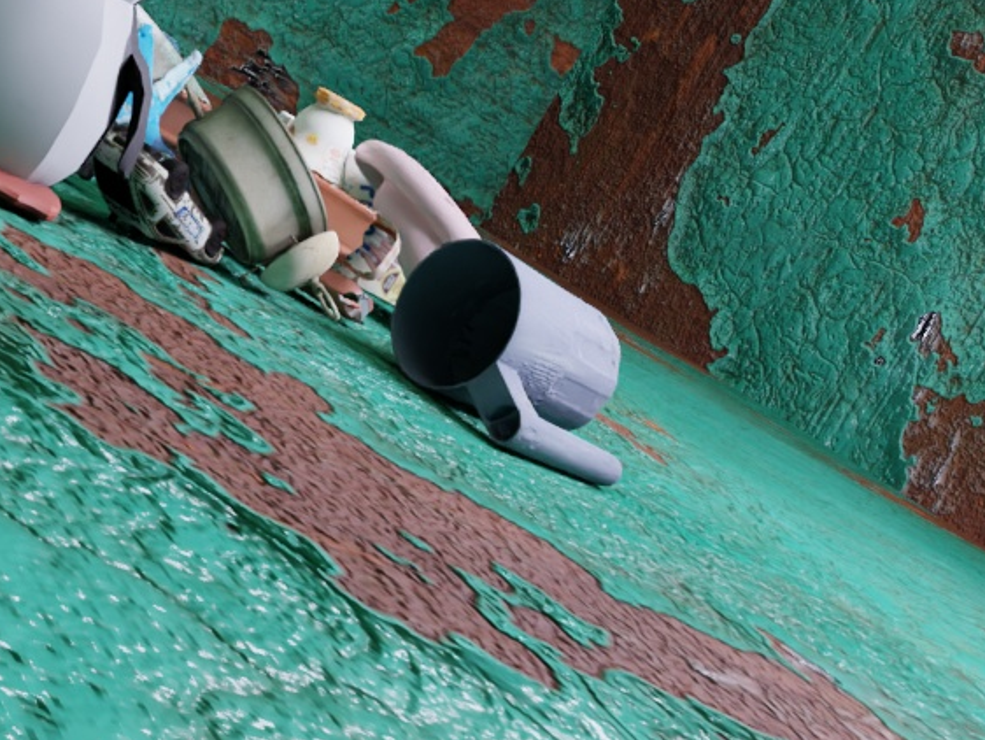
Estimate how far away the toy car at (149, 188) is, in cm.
79.9
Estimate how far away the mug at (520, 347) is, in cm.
85.8
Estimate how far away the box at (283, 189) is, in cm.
93.3
